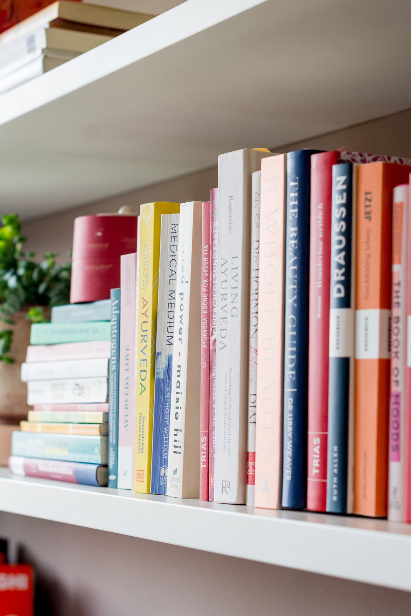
real length of the hardcover book at pixel (x=297, y=327)? Tell me briefly.
Maybe 241 millimeters.
real length of the pink book spine at pixel (x=269, y=334)? Tell me briefly.
Maybe 241 millimeters.
real length of the red round container at pixel (x=100, y=254)? Tell me briefly.
Maybe 89 millimeters.
real length of the red book spine at pixel (x=319, y=326)? Tell me briefly.
Maybe 236 millimeters.
Can you tell me whether the red round container at pixel (x=100, y=254) or the red book spine at pixel (x=319, y=326) is closer to the camera? Tell me briefly.
The red book spine, by the look of it.
the depth at the hardcover book at pixel (x=297, y=327)? Tell me briefly.
Maybe 695 millimeters.
